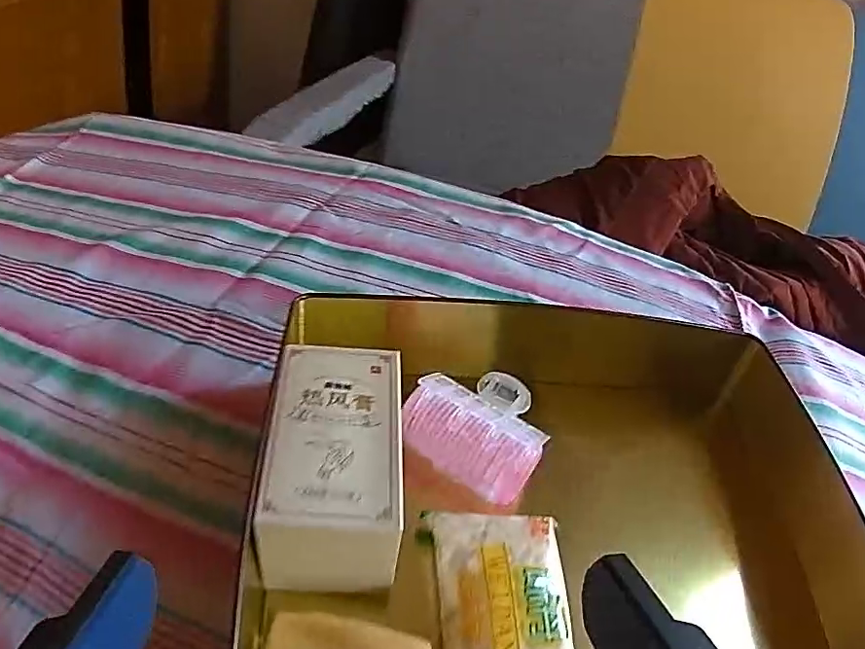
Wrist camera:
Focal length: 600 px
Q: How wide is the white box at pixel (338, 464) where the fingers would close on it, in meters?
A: 0.053 meters
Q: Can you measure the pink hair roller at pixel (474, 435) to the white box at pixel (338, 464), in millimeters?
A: 73 millimeters
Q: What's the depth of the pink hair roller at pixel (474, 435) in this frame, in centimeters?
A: 26.2 centimeters
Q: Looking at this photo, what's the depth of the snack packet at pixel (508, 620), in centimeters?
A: 20.3 centimeters
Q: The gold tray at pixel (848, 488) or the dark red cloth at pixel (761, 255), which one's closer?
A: the gold tray
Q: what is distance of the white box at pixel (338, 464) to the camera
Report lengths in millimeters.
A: 218 millimeters
